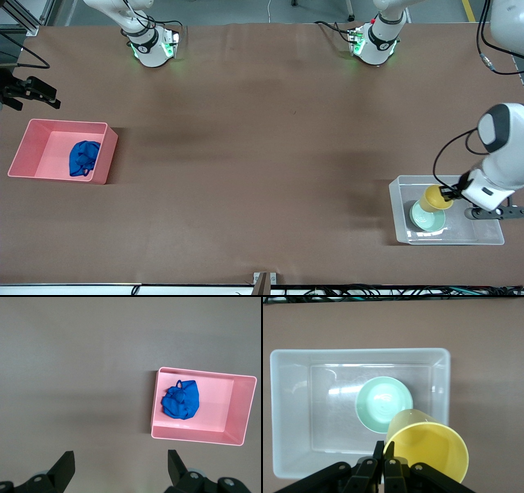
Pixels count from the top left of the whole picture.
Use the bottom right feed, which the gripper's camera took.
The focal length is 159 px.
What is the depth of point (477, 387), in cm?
36.1
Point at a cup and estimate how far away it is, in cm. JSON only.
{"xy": [426, 448], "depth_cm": 20.7}
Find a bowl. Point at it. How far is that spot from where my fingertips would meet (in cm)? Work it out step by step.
Where the fingertips would meet: at (384, 456), depth: about 16.4 cm
Bowl: at (379, 403), depth: about 37.8 cm
Forward = object depth - fingertip depth = 37.8 - 16.4 = 21.4 cm
Right of the fingertips: about -2.6 cm
Down from the fingertips: about -4.6 cm
Distance = sqrt(forward^2 + right^2 + down^2) = sqrt(21.4^2 + (-2.6)^2 + (-4.6)^2) = 22.0 cm
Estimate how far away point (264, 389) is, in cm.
39.4
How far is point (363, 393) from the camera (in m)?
0.37
